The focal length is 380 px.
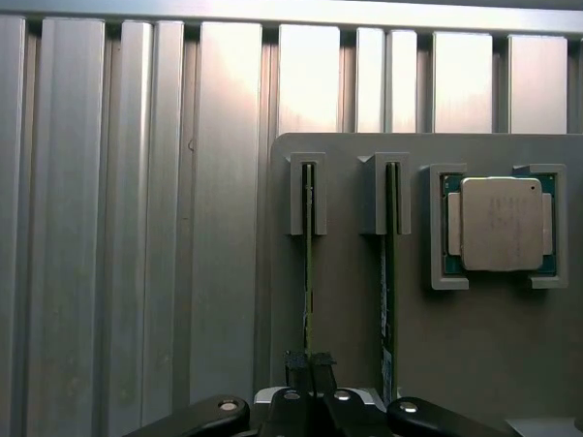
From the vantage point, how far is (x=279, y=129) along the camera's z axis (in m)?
0.193

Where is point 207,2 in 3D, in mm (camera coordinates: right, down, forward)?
(-43, -111, 195)

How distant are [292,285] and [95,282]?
98mm

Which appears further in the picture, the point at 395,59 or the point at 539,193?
the point at 395,59

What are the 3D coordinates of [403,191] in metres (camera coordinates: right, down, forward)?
(0.048, -0.012, 0.164)

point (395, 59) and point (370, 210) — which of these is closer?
point (370, 210)

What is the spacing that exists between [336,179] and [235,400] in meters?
0.119

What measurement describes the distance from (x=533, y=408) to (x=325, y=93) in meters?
0.188

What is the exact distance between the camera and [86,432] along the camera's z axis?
0.606 feet

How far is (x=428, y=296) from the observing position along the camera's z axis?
7.28 inches

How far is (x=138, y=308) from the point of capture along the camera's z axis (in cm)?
18.8

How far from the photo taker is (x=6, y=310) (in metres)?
0.185

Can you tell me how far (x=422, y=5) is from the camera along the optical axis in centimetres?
19.9

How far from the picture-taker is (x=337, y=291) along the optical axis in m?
0.184

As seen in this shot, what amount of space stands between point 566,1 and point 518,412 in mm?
214

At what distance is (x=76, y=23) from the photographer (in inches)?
7.53
